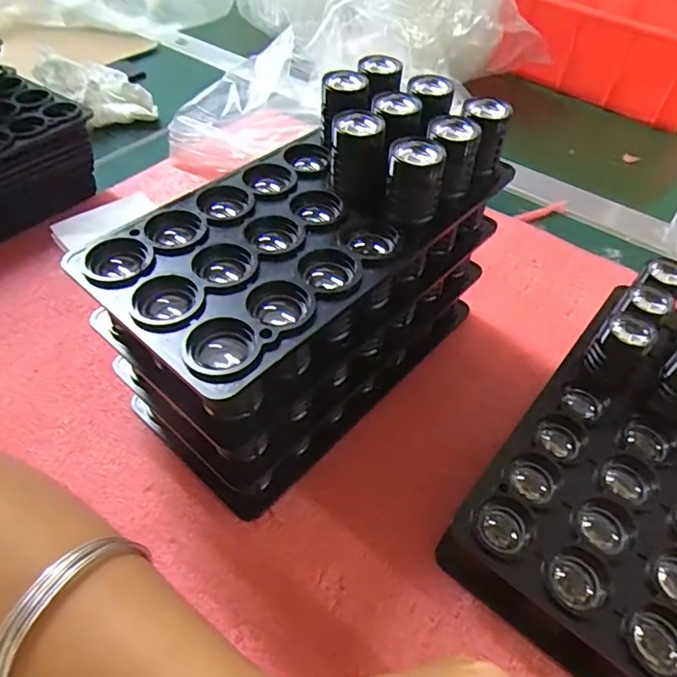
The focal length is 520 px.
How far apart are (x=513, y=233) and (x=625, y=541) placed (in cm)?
24.7

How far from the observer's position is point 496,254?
37.7 cm

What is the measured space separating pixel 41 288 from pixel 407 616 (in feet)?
0.996

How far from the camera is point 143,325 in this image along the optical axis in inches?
7.44

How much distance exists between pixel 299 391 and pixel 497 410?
0.407 ft

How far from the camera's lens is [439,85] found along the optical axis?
24.8 cm

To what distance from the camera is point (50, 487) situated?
9.14 inches

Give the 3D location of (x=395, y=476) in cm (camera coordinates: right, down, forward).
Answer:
(2.9, 7.1, 26.4)

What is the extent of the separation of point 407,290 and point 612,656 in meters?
0.169

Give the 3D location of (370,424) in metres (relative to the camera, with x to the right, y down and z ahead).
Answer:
(0.018, 0.047, 0.282)

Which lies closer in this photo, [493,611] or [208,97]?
[493,611]

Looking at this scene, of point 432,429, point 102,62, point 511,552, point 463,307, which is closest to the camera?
point 511,552

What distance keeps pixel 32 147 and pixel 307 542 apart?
325mm

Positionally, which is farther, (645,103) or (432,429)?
(645,103)

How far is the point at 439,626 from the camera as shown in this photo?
0.221 metres

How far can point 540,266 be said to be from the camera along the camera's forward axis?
0.373 m

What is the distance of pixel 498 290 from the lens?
353 mm

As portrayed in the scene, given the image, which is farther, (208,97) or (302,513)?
(208,97)

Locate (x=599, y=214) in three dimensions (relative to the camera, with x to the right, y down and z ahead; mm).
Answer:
(219, -104, 434)

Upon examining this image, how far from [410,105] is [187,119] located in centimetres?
25.9

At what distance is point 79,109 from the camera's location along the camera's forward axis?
1.251 ft

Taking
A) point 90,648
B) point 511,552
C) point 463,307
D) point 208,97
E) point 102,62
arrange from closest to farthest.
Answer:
point 90,648
point 511,552
point 463,307
point 208,97
point 102,62

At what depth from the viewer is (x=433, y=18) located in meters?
0.468
